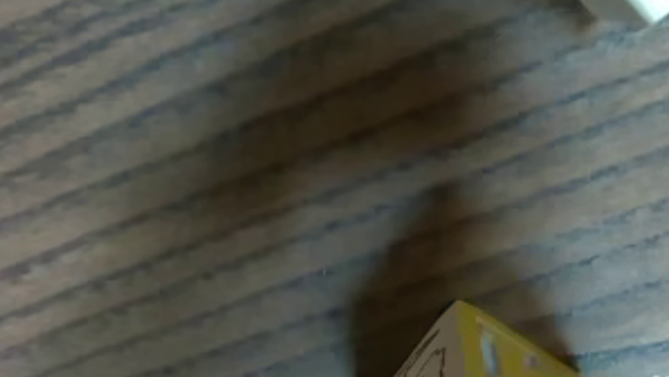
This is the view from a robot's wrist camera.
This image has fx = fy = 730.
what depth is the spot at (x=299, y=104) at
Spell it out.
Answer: twelve centimetres
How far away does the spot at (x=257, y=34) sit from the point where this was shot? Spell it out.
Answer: twelve centimetres
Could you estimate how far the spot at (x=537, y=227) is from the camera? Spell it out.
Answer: twelve centimetres
